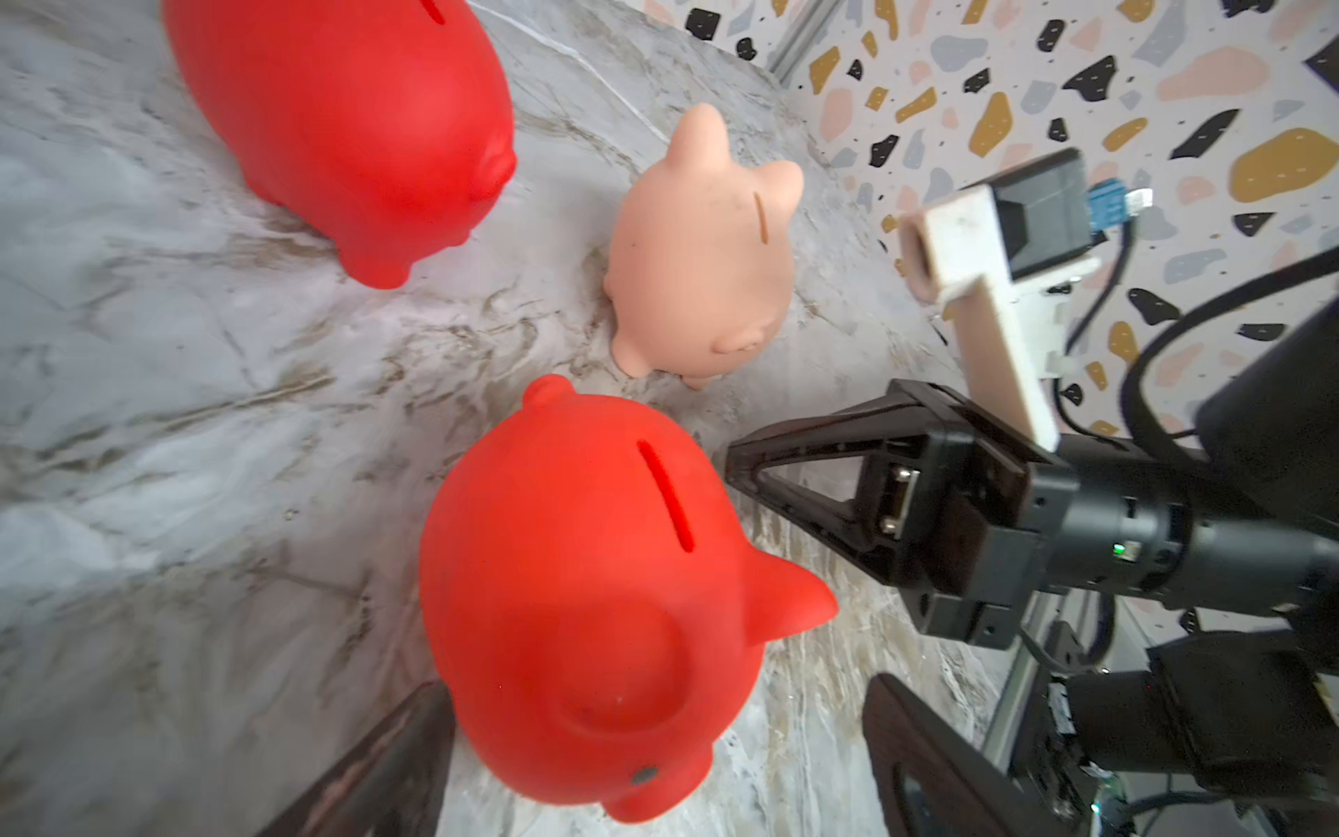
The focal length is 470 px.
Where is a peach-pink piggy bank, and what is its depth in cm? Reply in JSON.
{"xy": [699, 280], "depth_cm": 22.5}
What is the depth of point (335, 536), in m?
0.168
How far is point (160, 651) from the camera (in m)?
0.133
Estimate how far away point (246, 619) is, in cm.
14.6
